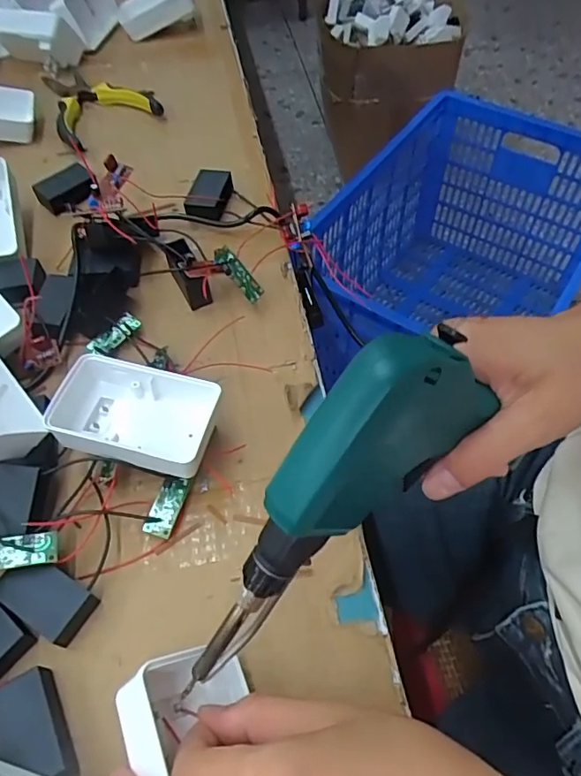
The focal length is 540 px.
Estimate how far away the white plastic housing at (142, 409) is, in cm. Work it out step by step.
Edge pixels: (52, 396), (211, 435)
Real size across the view: about 9.9 cm
Size in the image = sqrt((211 - 52)^2 + (435 - 396)^2) = 164 px
Distance = focal length * real size / size in the image = 540 * 9.9 / 164 = 32.6 cm
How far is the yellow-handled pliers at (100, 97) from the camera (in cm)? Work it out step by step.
Edge pixels: (57, 103), (164, 114)
Real size across the view: about 11.0 cm
Size in the image = sqrt((164 - 57)^2 + (114 - 103)^2) = 108 px
Distance = focal length * real size / size in the image = 540 * 11.0 / 108 = 55.0 cm
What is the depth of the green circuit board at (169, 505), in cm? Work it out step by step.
Edge pixels: (178, 478), (153, 536)
Real size across the view: about 3.7 cm
Size in the image = sqrt((178 - 153)^2 + (536 - 478)^2) = 63 px
Distance = focal length * real size / size in the image = 540 * 3.7 / 63 = 31.7 cm
